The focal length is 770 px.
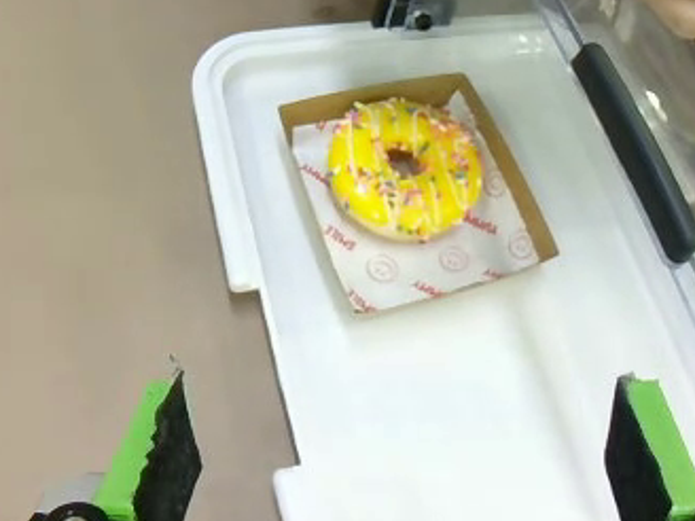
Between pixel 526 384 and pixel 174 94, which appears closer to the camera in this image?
pixel 526 384

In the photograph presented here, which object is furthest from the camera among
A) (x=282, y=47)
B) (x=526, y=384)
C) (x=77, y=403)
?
(x=282, y=47)

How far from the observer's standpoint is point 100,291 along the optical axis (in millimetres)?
422

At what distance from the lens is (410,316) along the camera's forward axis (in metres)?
0.433

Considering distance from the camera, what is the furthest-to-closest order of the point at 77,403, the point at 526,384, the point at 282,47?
the point at 282,47, the point at 526,384, the point at 77,403

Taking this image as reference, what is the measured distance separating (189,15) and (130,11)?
0.144 feet

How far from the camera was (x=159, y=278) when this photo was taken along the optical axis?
431 mm

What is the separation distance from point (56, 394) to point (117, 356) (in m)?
0.040

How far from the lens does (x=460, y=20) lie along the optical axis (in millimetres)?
516

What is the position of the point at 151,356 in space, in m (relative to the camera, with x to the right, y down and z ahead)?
(-0.107, 0.054, 0.409)

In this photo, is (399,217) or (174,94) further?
(174,94)

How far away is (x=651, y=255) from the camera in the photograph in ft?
1.549

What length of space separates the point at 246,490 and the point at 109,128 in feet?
0.794

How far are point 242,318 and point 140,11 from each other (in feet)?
0.807

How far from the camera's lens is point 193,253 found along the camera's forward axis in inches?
17.35

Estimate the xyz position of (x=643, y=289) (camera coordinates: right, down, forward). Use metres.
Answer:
(0.186, 0.021, 0.461)

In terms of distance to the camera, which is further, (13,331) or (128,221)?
(128,221)

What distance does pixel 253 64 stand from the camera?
0.481m

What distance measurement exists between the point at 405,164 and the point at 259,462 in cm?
19.1

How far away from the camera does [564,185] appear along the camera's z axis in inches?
19.21

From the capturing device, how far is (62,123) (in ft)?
1.534

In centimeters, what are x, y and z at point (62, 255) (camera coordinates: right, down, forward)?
(-16.6, -0.1, 42.9)

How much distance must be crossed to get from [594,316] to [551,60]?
0.201 m
